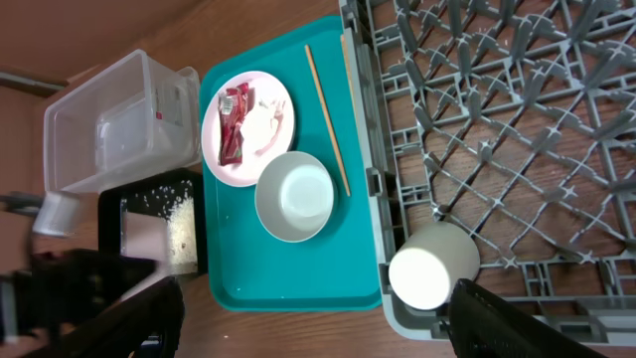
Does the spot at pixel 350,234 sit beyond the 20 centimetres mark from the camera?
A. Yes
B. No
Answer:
A. Yes
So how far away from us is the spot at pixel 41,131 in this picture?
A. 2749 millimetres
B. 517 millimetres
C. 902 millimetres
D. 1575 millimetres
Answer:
C. 902 millimetres
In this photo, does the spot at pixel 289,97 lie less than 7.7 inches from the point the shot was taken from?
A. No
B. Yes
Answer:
A. No
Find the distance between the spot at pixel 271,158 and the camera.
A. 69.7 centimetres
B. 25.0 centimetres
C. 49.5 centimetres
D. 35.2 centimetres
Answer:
C. 49.5 centimetres
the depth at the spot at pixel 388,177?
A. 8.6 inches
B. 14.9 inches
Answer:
B. 14.9 inches
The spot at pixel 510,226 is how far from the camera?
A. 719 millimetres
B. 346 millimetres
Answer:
B. 346 millimetres
